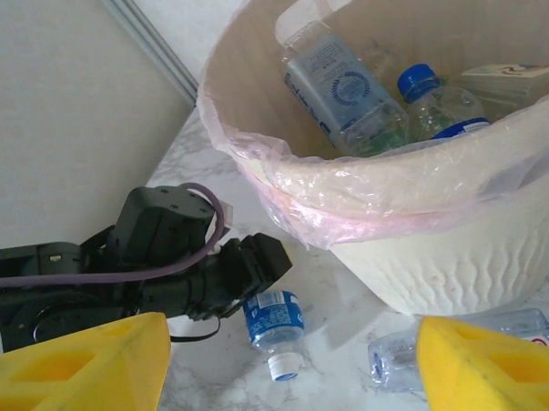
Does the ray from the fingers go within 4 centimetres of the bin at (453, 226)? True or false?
false
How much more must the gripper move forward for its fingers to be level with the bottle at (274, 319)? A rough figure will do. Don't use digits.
twenty-three centimetres
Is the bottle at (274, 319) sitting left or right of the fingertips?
left
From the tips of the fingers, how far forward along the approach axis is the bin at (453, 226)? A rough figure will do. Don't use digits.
eight centimetres
